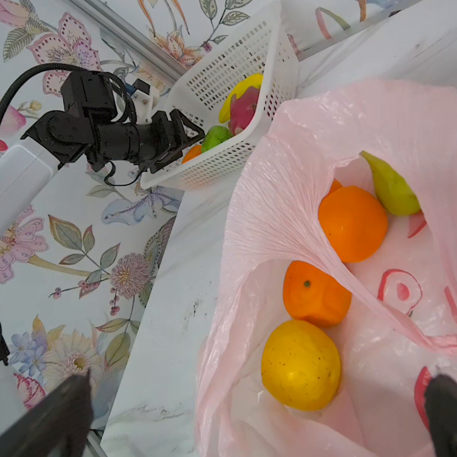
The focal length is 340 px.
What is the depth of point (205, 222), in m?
0.658
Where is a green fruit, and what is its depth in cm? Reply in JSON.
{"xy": [394, 192], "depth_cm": 33.8}
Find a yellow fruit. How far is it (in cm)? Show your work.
Location: (302, 363)
Edges: (263, 355), (340, 375)
Span in pixels = sqrt((340 - 263)**2 + (375 - 355)**2) = 80 px
True span ~ 7.7 cm
Distance from the camera = focal length * true span / span in pixels = 340 * 7.7 / 80 = 32.7 cm
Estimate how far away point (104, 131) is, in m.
0.499
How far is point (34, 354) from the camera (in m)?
0.636
